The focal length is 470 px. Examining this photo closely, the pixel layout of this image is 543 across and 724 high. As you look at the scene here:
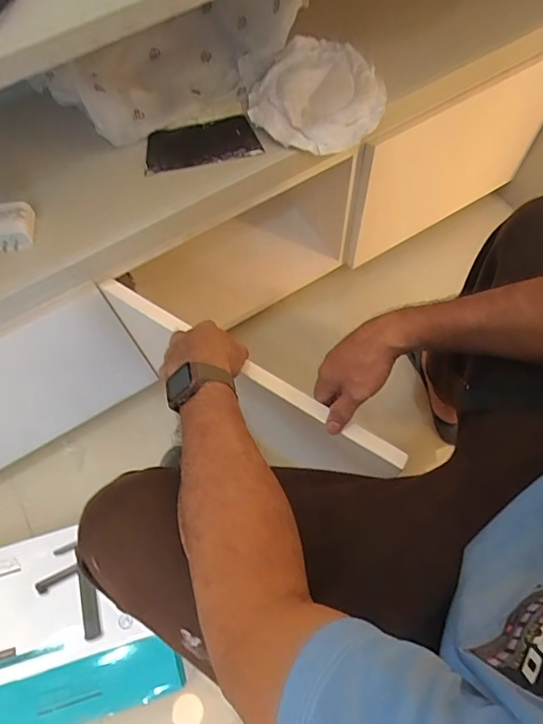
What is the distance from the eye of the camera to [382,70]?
64.6 centimetres

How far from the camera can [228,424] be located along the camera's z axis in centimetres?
36.8

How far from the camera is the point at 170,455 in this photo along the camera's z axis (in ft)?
2.749

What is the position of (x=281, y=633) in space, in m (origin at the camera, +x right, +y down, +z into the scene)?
(0.005, 0.141, 0.245)

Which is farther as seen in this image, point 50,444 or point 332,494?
point 50,444

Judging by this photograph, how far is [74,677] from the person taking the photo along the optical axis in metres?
0.646

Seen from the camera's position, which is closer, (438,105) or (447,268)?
(438,105)

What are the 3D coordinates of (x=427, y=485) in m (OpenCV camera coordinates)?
(0.143, 0.113, 0.432)

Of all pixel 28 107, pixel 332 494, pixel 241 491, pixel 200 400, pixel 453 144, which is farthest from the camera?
pixel 453 144

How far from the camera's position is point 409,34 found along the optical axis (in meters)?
0.659

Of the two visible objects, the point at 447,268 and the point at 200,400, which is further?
the point at 447,268

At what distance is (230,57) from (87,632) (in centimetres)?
83.2

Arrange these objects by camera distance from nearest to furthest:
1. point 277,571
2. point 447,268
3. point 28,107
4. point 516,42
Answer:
point 277,571 < point 28,107 < point 516,42 < point 447,268

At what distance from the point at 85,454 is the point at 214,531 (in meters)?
0.658

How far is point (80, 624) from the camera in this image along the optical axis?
0.667 meters

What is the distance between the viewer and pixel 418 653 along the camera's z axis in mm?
207

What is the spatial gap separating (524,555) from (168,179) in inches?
20.52

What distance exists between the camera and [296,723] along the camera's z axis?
19.5 centimetres

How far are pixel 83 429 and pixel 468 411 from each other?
674 mm

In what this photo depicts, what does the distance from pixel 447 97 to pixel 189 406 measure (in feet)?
1.979

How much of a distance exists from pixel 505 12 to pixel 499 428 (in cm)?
62.7

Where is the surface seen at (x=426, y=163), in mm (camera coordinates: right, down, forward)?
(256, -328, 776)

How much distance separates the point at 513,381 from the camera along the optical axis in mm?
429
